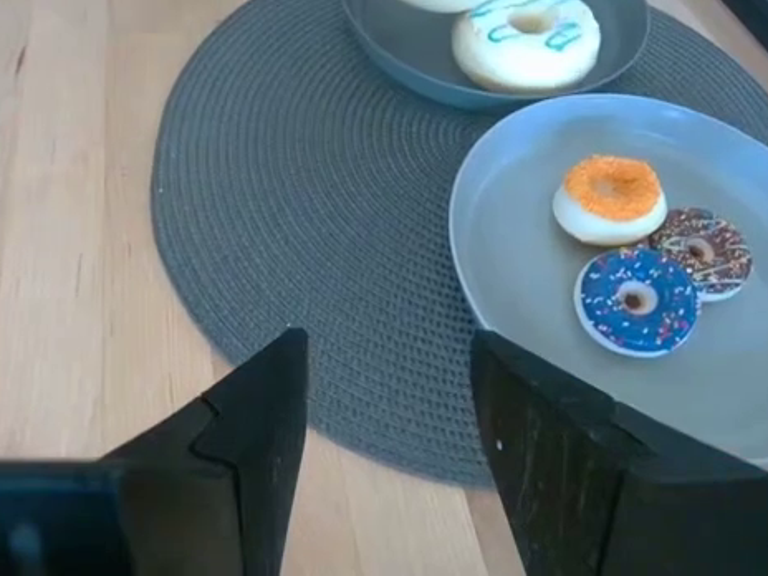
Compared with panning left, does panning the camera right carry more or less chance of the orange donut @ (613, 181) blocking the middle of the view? more
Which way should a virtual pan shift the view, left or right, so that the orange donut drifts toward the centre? right
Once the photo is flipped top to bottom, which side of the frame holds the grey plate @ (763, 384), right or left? right
